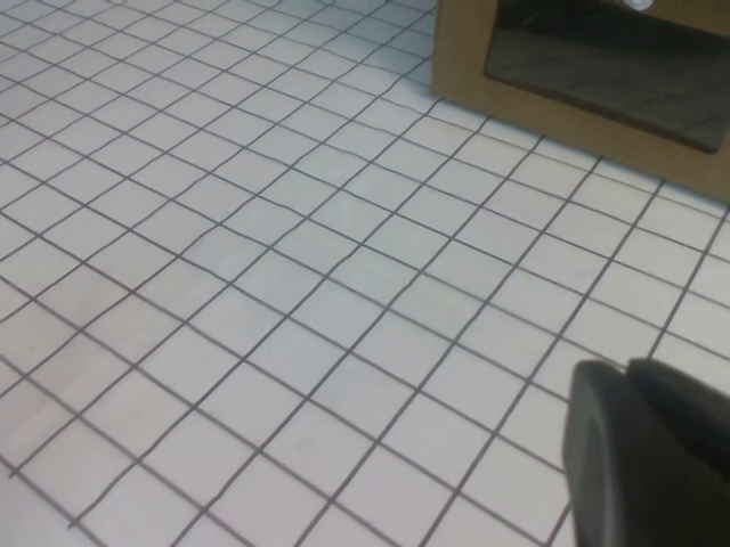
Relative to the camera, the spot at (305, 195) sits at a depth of 507mm.
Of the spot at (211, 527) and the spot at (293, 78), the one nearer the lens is the spot at (211, 527).
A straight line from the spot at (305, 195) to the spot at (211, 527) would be 256mm long.
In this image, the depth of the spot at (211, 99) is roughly 602mm.
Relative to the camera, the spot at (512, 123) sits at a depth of 555mm.
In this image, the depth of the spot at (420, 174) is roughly 521mm.
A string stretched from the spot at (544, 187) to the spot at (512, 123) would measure 77mm.
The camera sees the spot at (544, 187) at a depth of 506mm.
